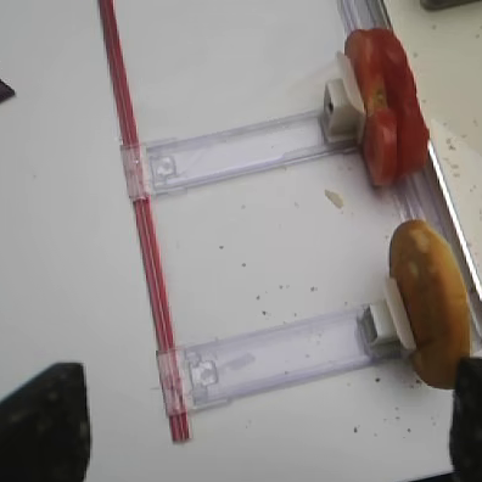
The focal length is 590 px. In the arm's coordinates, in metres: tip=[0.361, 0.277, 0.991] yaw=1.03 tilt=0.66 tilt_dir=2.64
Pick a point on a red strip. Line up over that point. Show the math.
Red strip: at (150, 252)
Where the gripper would land: (278, 426)
Gap right in the picture ≈ -0.079 m
Gap up in the picture ≈ 0.106 m
Picture right, in the arm's axes = (cos(yaw), sin(yaw)) = (cos(1.03), sin(1.03)) = (0.515, 0.857)
Picture up, in the arm's axes = (-sin(yaw), cos(yaw)) = (-0.857, 0.515)
Move = gap right · picture right + gap up · picture up = -0.079 · (0.515, 0.857) + 0.106 · (-0.857, 0.515) = (-0.132, -0.013) m
Target = tip + move = (0.361, 0.277) + (-0.132, -0.013) = (0.229, 0.264) m
Distance to move = √((-0.132)² + (-0.013)²) = 0.133 m
Lined up before the move (within 0.02 m)? 0.133 ≥ 0.02, so no
